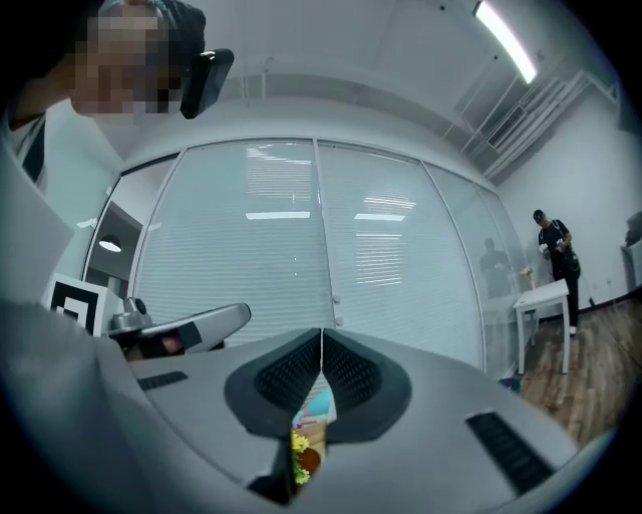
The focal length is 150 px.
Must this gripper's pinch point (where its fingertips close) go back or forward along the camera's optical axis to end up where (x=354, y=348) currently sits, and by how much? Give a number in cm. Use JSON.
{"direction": "back", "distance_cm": 3.2}

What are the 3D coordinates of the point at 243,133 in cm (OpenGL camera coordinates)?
(-55.7, 85.9, -83.0)

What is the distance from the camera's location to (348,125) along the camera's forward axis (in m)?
1.004

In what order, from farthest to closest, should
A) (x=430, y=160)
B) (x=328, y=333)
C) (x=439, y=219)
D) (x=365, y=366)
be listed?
(x=430, y=160) > (x=439, y=219) > (x=328, y=333) > (x=365, y=366)

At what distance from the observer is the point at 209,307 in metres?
0.516

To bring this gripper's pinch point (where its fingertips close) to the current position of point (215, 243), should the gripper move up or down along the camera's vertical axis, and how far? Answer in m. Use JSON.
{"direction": "up", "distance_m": 0.103}

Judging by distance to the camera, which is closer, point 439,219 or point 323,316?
point 323,316

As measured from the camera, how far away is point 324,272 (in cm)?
64.9

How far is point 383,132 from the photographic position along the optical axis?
1.062 meters

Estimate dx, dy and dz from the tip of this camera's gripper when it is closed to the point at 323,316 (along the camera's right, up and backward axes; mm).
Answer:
(13, -201, -485)

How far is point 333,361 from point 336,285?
21.15 inches

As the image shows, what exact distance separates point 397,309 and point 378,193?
65.4 centimetres

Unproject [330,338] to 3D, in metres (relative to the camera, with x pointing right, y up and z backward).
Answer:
(0.006, -0.055, -0.092)

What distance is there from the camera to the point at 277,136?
0.821 meters

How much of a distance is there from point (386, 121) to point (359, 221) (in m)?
1.302

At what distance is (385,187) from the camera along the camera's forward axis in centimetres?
86.6

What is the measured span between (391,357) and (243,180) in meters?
0.929

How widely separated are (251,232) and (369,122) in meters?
1.393

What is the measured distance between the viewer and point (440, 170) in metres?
1.053

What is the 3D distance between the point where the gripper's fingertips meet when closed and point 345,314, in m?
0.545

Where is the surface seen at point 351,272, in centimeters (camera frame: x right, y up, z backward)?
(13.1, -8.0, -66.5)

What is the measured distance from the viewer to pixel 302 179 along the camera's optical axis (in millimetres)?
784

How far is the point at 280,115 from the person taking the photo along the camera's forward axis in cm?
94.9

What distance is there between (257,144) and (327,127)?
53.6cm

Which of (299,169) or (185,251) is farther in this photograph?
(299,169)

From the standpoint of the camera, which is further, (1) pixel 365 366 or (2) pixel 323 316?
(2) pixel 323 316

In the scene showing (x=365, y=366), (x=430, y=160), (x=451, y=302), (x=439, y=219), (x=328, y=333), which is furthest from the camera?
(x=430, y=160)
